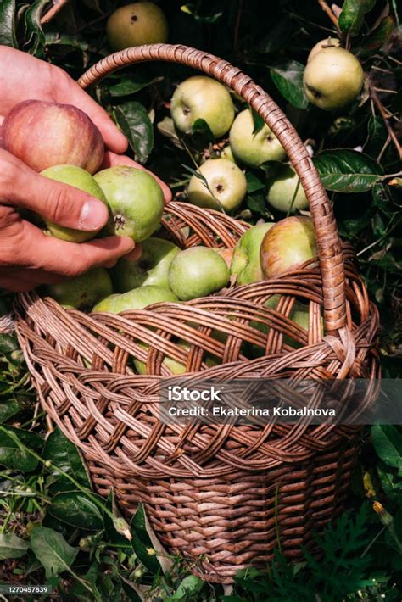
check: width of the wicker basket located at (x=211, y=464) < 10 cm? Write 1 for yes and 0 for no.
0

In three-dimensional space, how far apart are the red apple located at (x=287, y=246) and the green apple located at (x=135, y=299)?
The Euclidean distance from the red apple located at (x=287, y=246) to the green apple located at (x=135, y=299) measures 12.6 cm.

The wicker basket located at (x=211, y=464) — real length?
The physical length of the wicker basket located at (x=211, y=464) comes to roughly 37.2 cm.

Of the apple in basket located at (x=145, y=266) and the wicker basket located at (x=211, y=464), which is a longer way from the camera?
Of the apple in basket located at (x=145, y=266) and the wicker basket located at (x=211, y=464), the one with the larger depth is the apple in basket.

